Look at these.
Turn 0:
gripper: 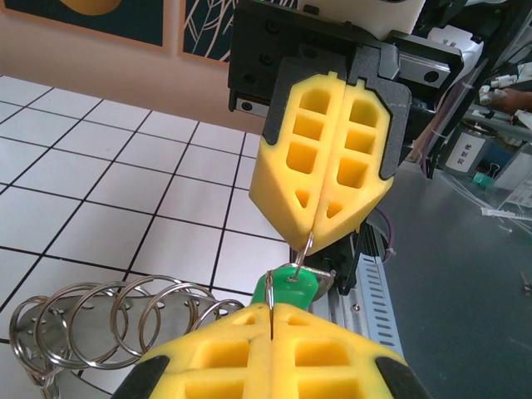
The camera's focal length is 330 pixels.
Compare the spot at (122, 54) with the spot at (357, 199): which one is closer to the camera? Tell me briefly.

Going with the spot at (357, 199).

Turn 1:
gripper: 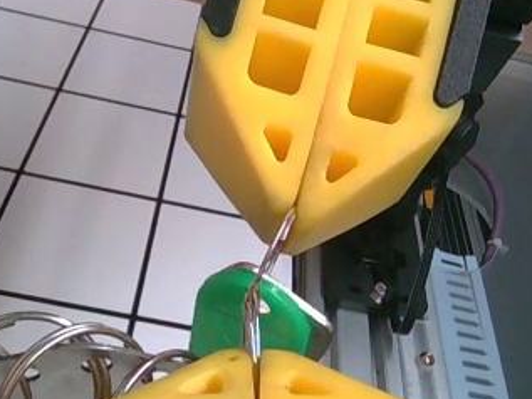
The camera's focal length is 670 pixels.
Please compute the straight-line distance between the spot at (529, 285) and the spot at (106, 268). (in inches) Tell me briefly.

Around 12.1 inches, point to point.

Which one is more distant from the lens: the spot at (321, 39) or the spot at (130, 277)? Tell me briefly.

It would be the spot at (130, 277).

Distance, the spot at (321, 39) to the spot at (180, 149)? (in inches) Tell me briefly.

I get 16.0 inches.

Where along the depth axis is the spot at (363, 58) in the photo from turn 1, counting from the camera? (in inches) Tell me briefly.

4.7 inches, roughly.

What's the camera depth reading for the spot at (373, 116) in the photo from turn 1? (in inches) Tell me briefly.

Its depth is about 5.0 inches.

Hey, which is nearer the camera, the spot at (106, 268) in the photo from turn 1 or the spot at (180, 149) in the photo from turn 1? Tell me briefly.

The spot at (106, 268) in the photo from turn 1 is closer to the camera.

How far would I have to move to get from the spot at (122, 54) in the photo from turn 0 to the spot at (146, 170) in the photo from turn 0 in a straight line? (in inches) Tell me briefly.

Somewhere around 12.2 inches.

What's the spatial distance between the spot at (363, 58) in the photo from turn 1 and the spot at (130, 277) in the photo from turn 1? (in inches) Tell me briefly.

Best guess: 12.9 inches.

